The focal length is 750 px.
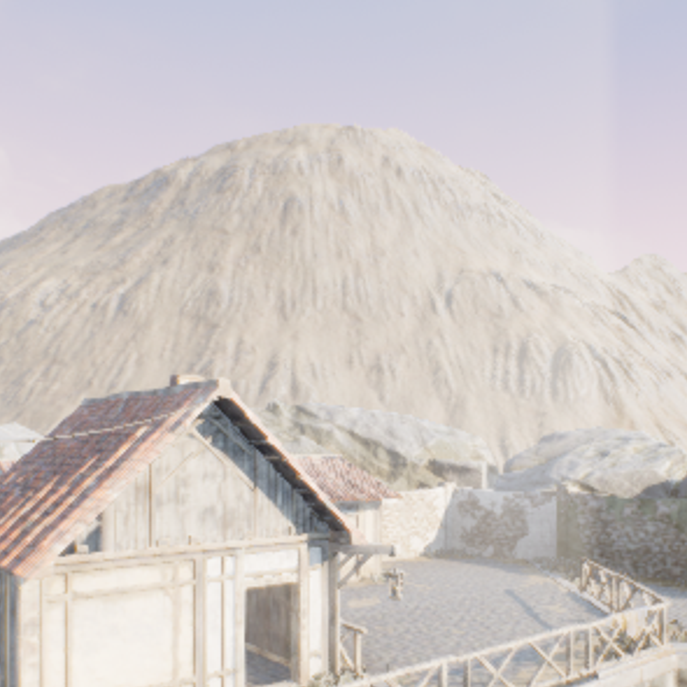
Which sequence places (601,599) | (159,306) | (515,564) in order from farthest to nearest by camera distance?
(159,306), (515,564), (601,599)

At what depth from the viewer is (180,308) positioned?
72436 mm

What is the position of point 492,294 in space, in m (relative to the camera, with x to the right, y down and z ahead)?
(15.04, -4.52, 73.79)

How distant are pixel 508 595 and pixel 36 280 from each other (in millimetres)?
73116

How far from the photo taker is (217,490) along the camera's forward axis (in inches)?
549

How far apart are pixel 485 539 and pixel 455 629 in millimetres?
13522

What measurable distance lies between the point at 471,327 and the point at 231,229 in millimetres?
29543

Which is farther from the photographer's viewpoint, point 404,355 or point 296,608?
point 404,355

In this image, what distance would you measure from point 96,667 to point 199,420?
4506 mm

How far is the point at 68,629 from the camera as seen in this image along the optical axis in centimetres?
1231

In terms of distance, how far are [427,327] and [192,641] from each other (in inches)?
2247

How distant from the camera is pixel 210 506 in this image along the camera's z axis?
45.4 ft

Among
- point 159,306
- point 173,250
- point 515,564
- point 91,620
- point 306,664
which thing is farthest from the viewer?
point 173,250

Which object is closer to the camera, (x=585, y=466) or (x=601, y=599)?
(x=601, y=599)

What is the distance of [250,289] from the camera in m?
73.1

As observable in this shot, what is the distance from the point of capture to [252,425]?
535 inches

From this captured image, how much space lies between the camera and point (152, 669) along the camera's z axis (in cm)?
1295

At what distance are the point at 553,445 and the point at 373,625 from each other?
2023 cm

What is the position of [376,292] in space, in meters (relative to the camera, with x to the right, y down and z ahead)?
(3.55, -4.53, 73.72)

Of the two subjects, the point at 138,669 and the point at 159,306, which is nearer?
the point at 138,669

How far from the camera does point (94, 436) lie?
15957 mm

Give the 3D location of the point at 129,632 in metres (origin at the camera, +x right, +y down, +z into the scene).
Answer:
(-3.63, 5.02, 12.84)

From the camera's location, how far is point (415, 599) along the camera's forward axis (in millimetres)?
22848
